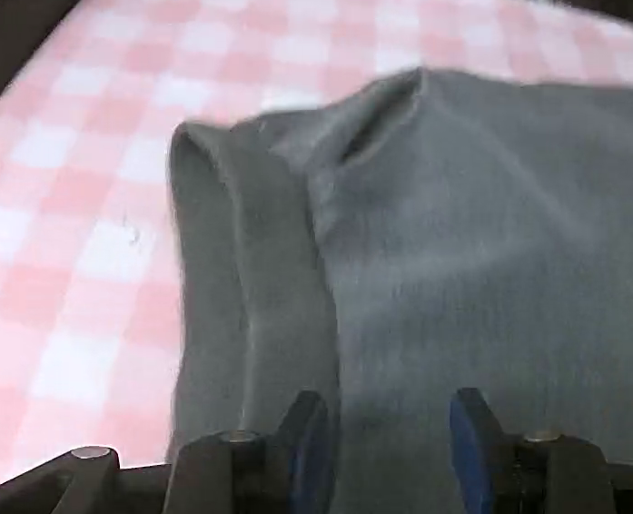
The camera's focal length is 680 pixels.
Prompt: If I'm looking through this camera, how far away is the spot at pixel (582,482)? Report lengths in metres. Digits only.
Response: 0.082

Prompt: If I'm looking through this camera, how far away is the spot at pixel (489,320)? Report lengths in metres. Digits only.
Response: 0.213

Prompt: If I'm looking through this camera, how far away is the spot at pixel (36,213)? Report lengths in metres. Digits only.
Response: 0.253

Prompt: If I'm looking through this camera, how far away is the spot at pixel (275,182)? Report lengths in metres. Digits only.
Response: 0.235

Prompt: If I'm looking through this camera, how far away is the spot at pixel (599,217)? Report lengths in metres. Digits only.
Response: 0.263

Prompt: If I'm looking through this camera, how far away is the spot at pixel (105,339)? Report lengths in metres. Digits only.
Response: 0.221

